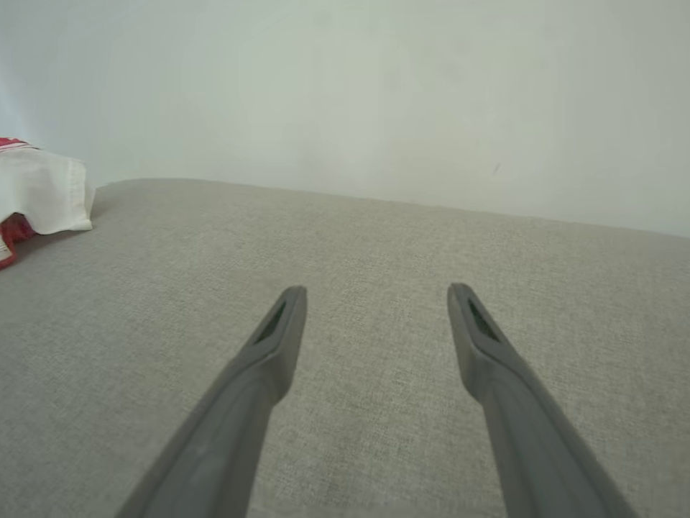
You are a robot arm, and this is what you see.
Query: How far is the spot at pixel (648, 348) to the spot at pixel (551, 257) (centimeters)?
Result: 10
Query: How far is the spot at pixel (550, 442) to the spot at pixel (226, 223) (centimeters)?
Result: 35
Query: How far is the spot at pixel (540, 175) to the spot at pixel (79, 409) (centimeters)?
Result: 52
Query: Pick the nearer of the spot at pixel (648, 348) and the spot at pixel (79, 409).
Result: spot at pixel (648, 348)
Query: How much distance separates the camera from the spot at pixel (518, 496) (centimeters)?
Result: 6
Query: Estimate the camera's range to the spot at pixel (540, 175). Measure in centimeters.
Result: 46
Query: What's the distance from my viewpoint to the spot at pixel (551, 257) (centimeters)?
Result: 26
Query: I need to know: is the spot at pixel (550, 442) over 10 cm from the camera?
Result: No
